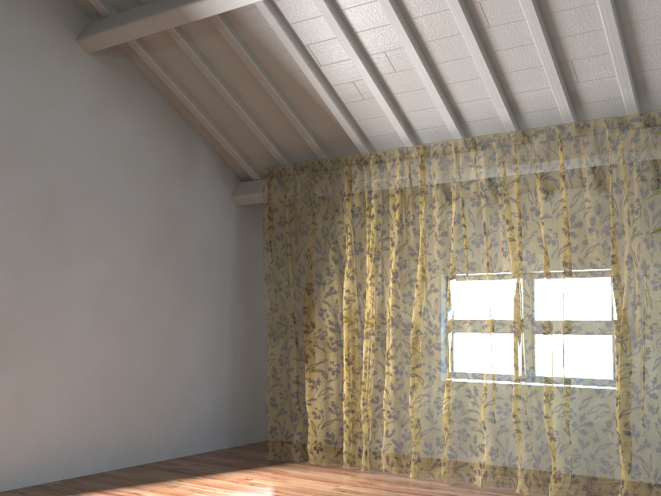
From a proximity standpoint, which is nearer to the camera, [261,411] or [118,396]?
[118,396]

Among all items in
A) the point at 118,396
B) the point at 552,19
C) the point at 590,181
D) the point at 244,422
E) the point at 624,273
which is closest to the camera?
the point at 552,19

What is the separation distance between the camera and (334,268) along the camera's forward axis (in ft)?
52.5

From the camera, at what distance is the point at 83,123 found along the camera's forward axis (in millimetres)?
5356

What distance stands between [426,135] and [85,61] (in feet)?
8.88

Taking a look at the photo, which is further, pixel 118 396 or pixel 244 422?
pixel 244 422

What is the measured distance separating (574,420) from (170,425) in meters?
8.10

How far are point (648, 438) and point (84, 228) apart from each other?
9.08 meters

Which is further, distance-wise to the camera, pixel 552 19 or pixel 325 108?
pixel 325 108

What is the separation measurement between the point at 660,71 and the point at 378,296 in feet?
35.2

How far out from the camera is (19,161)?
4896 mm

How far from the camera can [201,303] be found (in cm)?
630

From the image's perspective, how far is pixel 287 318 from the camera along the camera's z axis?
48.2ft

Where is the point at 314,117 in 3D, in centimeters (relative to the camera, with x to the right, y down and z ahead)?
(-13, -108, 577)

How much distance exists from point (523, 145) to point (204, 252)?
8.36 m

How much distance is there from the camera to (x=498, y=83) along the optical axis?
4.86 m

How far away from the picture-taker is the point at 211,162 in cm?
652

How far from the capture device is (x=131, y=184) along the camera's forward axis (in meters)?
5.71

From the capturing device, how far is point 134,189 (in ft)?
18.8

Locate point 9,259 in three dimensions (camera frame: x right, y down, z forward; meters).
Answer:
(-2.18, 0.08, 4.79)

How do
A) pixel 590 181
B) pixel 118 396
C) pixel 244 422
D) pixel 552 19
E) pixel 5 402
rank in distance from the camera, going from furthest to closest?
pixel 590 181 > pixel 244 422 > pixel 118 396 > pixel 5 402 > pixel 552 19

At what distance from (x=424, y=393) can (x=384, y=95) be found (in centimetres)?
967

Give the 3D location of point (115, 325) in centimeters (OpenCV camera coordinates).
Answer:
(-169, 61, 549)
